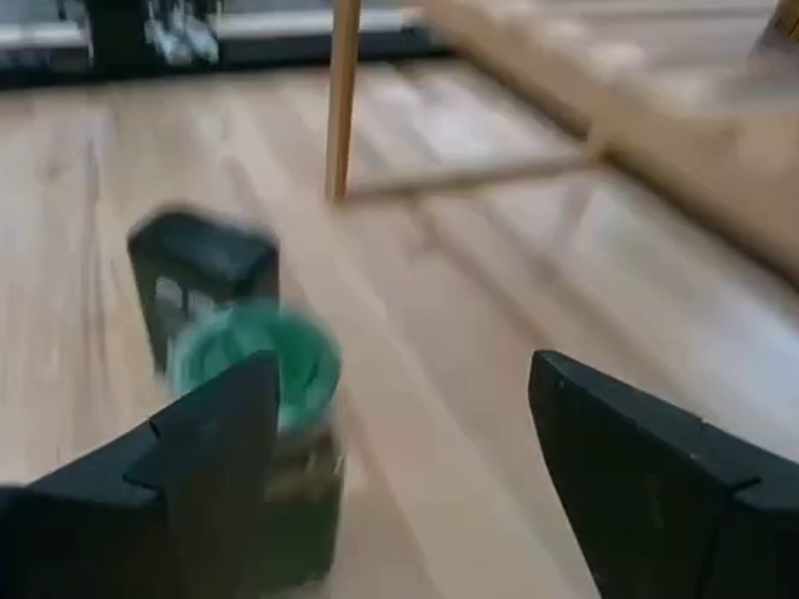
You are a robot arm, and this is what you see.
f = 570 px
Prompt: Lateral shift needed to align the end effector with the green-lidded jar at (304, 367)? Use a full sentence.
Response: The TCP must translate sideways to align with the green-lidded jar at (304, 367), by 2.3 cm left.

Prompt: How far in front of the end effector tip, along its axis, is the green-lidded jar at (304, 367)? Use a full sentence.
Response: Along the tool axis, the green-lidded jar at (304, 367) sits beyond the tool tip by 3.4 cm.

